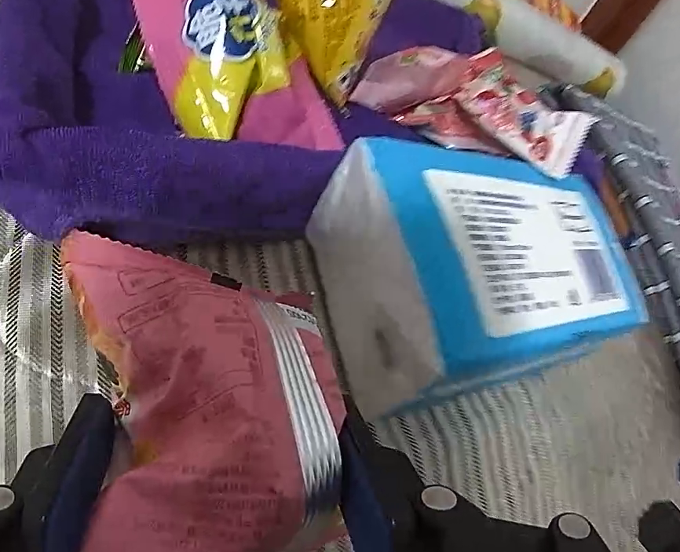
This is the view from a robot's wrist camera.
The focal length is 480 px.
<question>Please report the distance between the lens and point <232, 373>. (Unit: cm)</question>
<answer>9.5 cm</answer>
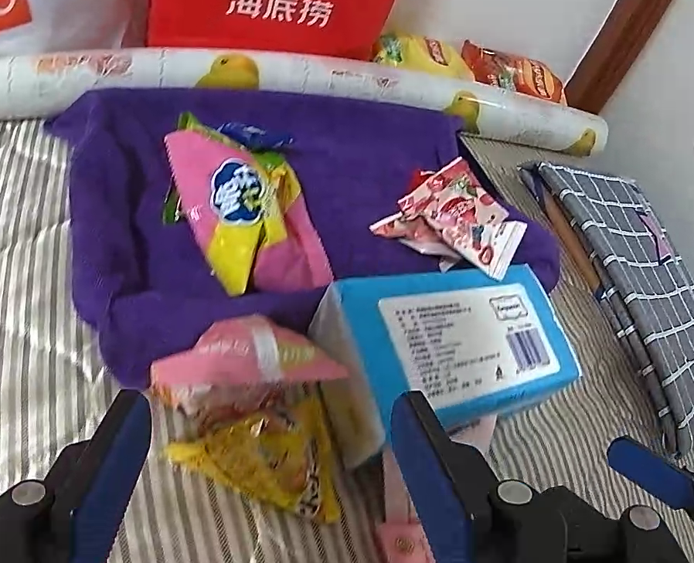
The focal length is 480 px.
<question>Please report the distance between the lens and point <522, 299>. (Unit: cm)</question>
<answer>29.1 cm</answer>
